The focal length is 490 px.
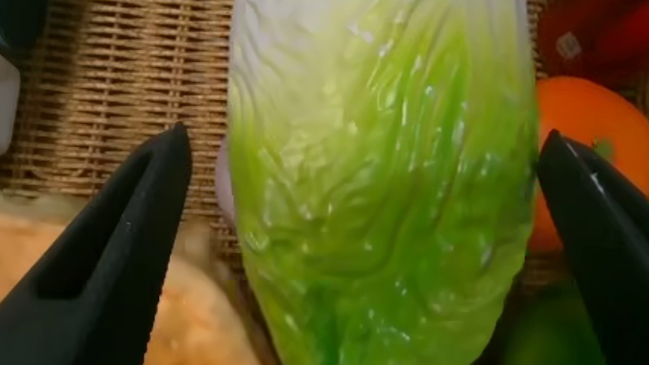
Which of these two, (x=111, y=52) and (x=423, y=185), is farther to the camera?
(x=111, y=52)

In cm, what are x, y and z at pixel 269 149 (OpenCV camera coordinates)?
(-1.2, -0.7, 10.5)

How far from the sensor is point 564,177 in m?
0.110

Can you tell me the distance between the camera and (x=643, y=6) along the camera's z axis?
0.610 ft

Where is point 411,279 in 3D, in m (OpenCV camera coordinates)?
(0.019, 0.021, 0.110)

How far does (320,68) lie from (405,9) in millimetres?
21

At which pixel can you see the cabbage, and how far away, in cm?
(375, 134), 9.9 cm

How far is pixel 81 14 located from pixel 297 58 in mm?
164

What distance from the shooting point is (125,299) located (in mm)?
92

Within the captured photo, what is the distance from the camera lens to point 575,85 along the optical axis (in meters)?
0.192

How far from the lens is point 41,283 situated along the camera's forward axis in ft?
0.282

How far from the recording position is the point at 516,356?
187 millimetres

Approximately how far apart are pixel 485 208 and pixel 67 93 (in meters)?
0.187

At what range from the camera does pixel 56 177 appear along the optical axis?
208 millimetres

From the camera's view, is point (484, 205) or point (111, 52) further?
point (111, 52)

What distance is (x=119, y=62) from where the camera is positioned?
21.9cm

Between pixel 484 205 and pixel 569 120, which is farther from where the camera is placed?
pixel 569 120

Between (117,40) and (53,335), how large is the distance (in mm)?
176
